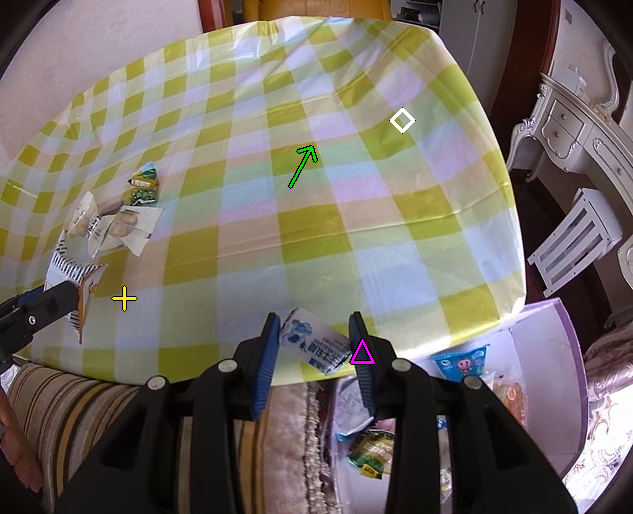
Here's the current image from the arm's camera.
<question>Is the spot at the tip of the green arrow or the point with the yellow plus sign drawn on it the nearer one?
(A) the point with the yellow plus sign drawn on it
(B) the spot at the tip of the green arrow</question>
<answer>A</answer>
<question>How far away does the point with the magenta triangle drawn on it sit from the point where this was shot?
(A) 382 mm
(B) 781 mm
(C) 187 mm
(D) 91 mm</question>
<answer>D</answer>
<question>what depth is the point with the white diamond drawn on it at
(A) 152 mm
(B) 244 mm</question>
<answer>B</answer>
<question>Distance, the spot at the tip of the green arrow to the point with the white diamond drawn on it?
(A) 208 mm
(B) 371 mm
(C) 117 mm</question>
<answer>C</answer>
